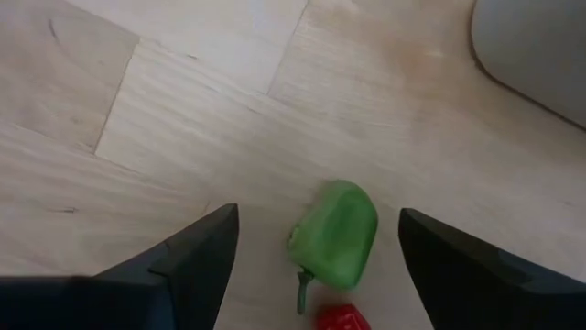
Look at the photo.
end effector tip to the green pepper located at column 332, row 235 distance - 0.008 m
